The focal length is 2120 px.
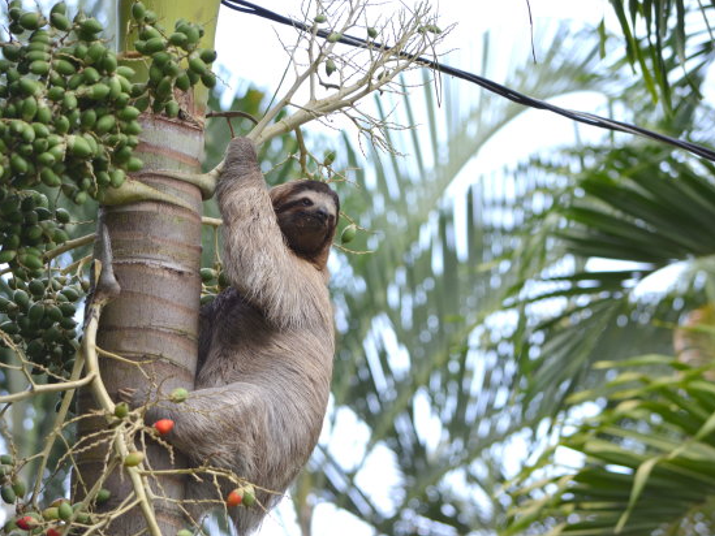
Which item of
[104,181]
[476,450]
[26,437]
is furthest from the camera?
[476,450]

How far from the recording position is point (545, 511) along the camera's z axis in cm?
1195

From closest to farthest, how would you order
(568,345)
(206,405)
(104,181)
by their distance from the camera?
(104,181), (206,405), (568,345)

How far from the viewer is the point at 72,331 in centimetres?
783

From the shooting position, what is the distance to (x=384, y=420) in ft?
78.2

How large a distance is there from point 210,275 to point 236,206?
35 cm

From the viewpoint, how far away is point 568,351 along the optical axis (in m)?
14.3

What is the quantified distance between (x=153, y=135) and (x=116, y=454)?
2.10 meters

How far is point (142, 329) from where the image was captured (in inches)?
279

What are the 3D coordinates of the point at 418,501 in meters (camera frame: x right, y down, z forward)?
(0.75, 2.85, 25.87)

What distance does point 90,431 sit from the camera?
22.5ft

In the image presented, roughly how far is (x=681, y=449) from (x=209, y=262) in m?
5.62

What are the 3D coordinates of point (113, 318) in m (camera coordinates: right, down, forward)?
(-0.82, 0.17, 7.11)

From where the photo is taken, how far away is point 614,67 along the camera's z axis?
14.8 m

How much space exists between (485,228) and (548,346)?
9.62 metres

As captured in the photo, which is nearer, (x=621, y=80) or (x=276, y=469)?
(x=276, y=469)

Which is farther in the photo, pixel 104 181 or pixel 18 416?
pixel 18 416

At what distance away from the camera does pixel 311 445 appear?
959 cm

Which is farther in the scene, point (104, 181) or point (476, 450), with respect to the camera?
point (476, 450)

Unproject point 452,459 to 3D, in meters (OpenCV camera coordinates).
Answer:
(1.10, 2.23, 24.62)

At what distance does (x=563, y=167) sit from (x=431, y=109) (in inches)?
81.2

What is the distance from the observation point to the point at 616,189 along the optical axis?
13.9m

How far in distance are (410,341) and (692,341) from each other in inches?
129
